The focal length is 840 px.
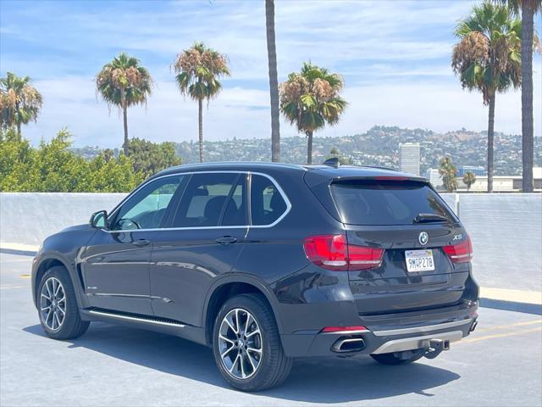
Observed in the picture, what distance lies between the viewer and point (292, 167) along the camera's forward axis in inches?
284

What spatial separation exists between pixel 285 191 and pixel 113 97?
51854mm

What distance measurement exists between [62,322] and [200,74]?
46.6m

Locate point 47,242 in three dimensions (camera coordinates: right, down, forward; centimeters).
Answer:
(-247, 44, 931)

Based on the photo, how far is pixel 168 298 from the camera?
25.2 feet

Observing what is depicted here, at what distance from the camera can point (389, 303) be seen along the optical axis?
654 cm

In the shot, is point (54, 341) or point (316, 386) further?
point (54, 341)

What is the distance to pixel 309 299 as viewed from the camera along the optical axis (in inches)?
254

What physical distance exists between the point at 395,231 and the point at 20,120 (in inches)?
2255

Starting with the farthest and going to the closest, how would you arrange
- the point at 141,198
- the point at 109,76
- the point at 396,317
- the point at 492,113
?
the point at 109,76, the point at 492,113, the point at 141,198, the point at 396,317

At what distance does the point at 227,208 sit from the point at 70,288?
8.17 feet

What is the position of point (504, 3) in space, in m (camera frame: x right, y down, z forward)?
(6.45, -5.51, 23.30)

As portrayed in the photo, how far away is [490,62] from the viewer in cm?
4372

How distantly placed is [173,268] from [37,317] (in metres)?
3.88

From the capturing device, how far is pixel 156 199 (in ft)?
28.2

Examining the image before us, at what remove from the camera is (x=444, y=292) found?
272 inches

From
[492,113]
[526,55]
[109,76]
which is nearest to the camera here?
[526,55]

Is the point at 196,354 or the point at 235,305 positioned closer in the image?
the point at 235,305

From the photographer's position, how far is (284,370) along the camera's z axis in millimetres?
6785

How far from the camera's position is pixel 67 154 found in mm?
32281

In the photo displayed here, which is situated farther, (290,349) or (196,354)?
(196,354)

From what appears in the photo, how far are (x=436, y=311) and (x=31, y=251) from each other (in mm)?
15115

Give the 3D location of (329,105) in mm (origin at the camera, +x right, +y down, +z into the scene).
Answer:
(3642, -6052, 52156)
